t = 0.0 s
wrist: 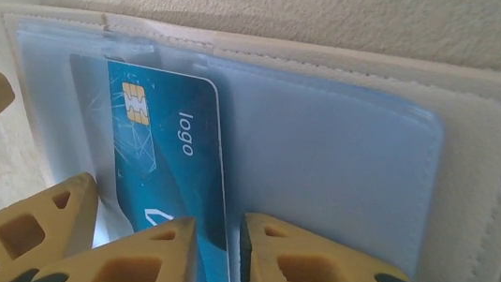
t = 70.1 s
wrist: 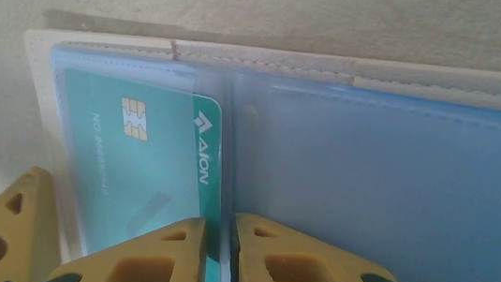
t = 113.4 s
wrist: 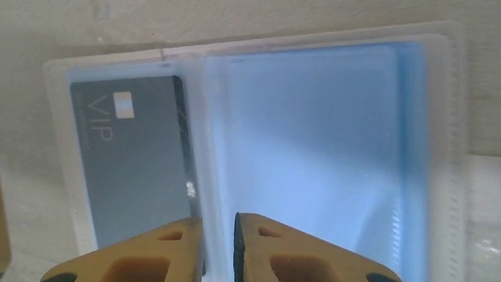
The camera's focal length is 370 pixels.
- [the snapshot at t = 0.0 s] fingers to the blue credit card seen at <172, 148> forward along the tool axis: 0.010 metres.
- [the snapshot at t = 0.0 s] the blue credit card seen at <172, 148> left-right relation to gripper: Left.
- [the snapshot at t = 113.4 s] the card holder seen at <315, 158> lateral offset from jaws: Right by 0.033 metres.
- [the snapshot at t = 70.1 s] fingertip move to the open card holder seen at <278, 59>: Right by 0.012 metres, up by 0.044 metres, forward by 0.007 metres.
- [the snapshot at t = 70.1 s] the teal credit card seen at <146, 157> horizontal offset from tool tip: Left by 0.021 metres.
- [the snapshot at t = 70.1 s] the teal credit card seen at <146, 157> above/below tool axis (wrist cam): Up by 0.012 metres.
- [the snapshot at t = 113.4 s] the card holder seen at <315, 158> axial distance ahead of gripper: 0.038 metres.
